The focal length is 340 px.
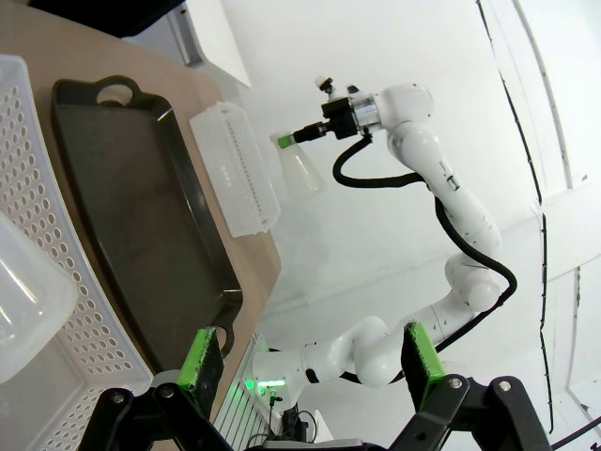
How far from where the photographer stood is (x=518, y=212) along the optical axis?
137.8 centimetres

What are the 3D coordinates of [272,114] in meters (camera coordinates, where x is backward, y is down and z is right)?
(-1.405, -0.499, -0.118)

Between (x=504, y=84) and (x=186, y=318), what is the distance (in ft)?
4.893

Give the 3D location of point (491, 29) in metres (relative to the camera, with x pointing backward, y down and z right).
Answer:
(-1.146, -0.884, 0.843)

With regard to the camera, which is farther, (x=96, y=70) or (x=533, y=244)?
(x=533, y=244)

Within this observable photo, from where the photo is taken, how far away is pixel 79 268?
0.702ft

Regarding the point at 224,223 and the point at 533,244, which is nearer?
the point at 224,223

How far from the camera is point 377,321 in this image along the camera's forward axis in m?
0.966

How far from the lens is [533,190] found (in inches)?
52.53

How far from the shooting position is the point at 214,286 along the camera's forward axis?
55.6 cm

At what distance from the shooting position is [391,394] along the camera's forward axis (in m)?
1.675

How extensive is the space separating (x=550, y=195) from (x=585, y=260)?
47.9cm

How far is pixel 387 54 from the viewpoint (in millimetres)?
1264

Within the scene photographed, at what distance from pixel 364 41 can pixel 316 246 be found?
93.9 cm

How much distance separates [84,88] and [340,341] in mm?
882

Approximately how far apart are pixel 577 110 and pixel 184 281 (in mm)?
1779

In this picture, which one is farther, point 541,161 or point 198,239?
point 541,161

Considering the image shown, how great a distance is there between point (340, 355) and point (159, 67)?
2.821 ft

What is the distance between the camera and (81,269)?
0.214 meters

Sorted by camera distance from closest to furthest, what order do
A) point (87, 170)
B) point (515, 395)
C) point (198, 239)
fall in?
1. point (515, 395)
2. point (87, 170)
3. point (198, 239)

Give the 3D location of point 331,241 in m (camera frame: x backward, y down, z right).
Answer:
(-1.556, 0.049, 0.141)

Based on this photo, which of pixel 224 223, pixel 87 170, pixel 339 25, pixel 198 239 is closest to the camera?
pixel 87 170

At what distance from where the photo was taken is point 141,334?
0.333 m
